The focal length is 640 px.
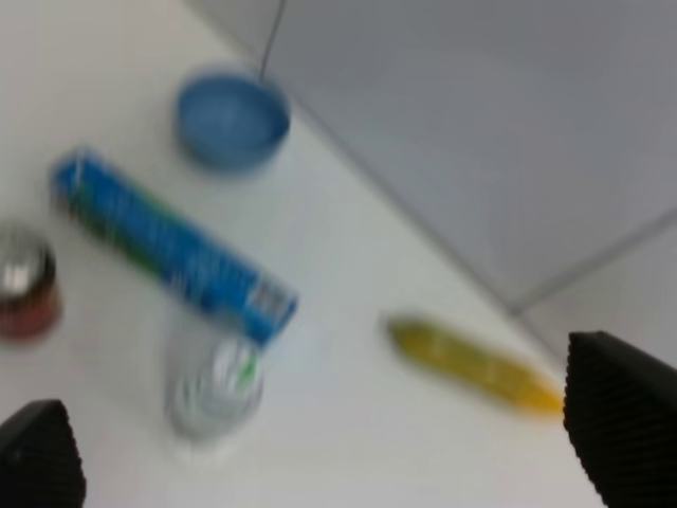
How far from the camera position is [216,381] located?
416mm

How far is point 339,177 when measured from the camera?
0.677 m

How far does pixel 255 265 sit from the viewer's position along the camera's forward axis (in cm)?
59.2

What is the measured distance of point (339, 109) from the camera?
65.8cm

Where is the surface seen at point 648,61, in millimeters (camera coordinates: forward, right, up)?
(432, 210, 132)

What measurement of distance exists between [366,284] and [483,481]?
0.210m

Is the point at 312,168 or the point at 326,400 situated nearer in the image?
the point at 326,400

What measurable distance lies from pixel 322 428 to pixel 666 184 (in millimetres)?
333

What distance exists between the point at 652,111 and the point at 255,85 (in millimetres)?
365

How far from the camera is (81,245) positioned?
1.760 feet

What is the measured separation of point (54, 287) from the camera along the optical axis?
1.502ft

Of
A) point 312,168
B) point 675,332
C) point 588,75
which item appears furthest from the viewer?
point 312,168

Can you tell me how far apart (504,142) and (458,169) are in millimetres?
62

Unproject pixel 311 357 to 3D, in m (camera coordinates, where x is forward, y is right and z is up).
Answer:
(0.572, -0.022, -0.089)

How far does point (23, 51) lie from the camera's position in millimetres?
598

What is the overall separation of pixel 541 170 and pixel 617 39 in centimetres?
12.9

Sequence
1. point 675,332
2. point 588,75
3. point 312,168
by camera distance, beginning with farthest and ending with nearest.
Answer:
point 312,168 → point 675,332 → point 588,75

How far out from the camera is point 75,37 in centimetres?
62.6

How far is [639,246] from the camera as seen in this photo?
526 mm

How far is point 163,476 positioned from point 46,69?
0.385 meters

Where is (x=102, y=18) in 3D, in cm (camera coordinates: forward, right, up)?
(64.9, -23.6, 24.2)

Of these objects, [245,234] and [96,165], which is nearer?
[96,165]

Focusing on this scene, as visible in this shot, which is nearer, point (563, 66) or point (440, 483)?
point (563, 66)
